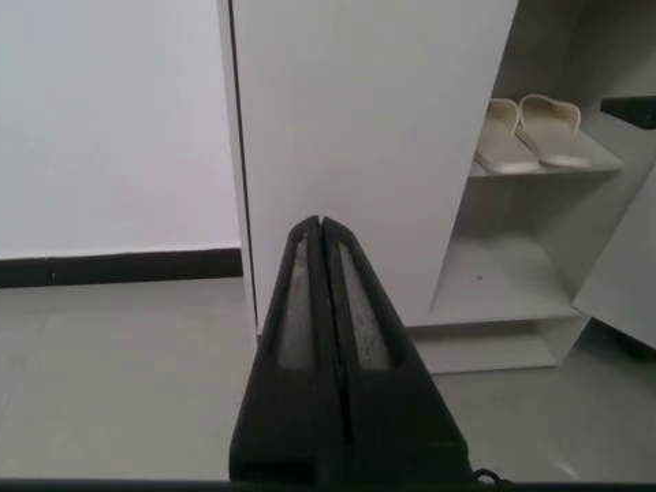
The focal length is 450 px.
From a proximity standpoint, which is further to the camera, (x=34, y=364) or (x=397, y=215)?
(x=34, y=364)

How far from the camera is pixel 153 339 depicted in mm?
584

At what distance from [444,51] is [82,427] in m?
0.541

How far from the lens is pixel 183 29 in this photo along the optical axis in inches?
18.14

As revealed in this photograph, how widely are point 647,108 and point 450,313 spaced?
0.292 metres

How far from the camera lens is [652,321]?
1.626ft

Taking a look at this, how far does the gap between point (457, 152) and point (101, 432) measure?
0.489m

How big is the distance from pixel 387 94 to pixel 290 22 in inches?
3.39

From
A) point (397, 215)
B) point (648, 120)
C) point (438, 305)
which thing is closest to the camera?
point (648, 120)

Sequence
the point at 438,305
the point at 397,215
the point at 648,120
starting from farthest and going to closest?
the point at 438,305, the point at 397,215, the point at 648,120

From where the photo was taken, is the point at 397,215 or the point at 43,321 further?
the point at 43,321

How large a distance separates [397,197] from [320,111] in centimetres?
10.6

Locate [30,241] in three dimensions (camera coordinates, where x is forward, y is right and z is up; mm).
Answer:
(583, -418, 7)

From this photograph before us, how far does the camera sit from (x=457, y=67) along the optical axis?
324 millimetres

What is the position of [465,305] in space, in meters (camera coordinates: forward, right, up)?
(0.533, 0.158, -0.069)

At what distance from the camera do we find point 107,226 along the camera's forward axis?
1.935 feet

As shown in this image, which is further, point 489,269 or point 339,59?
point 489,269

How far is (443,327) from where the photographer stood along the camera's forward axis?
621 millimetres

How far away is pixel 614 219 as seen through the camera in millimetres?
472

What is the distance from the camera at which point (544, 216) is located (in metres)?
0.592

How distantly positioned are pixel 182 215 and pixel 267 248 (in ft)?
0.835

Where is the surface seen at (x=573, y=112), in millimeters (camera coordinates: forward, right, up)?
(494, 257, 141)

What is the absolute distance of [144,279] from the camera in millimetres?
641
